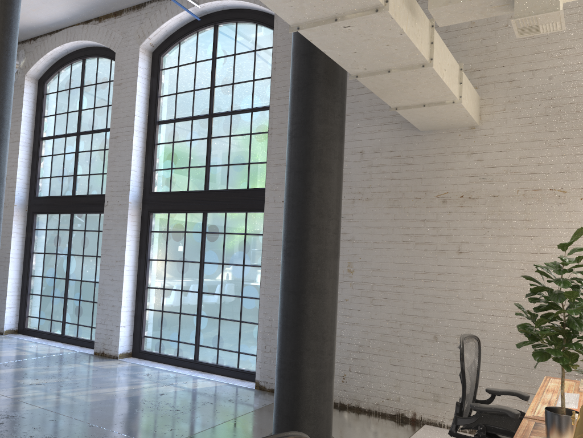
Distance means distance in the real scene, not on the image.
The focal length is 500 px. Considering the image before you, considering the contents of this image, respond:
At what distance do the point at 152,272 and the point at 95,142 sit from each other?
2632 mm

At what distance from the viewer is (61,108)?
9.20m

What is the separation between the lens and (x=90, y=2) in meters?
7.86

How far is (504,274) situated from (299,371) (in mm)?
2176

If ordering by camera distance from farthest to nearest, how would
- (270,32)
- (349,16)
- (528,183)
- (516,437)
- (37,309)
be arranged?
(37,309)
(270,32)
(528,183)
(349,16)
(516,437)

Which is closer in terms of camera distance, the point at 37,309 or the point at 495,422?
the point at 495,422

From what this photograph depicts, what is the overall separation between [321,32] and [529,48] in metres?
2.76

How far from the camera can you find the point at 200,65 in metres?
7.50

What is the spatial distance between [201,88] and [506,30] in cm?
426

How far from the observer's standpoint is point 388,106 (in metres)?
5.56

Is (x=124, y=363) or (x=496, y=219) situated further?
(x=124, y=363)

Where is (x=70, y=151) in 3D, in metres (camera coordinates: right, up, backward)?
(-3.93, 1.33, -8.96)

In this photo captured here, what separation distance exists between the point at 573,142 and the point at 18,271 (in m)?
9.01

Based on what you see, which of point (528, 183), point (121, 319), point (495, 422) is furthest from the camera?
point (121, 319)

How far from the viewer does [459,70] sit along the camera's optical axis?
4300 mm

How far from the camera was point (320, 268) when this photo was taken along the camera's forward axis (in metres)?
4.33

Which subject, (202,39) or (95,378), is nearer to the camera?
(95,378)

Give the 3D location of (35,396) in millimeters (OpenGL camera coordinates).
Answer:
(-2739, -1811, -5391)

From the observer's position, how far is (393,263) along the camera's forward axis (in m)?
5.38

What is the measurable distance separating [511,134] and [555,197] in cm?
73

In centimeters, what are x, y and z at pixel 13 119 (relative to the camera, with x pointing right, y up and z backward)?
(-517, 200, -940)

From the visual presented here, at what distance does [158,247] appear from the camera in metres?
7.65

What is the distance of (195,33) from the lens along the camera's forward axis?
759 centimetres
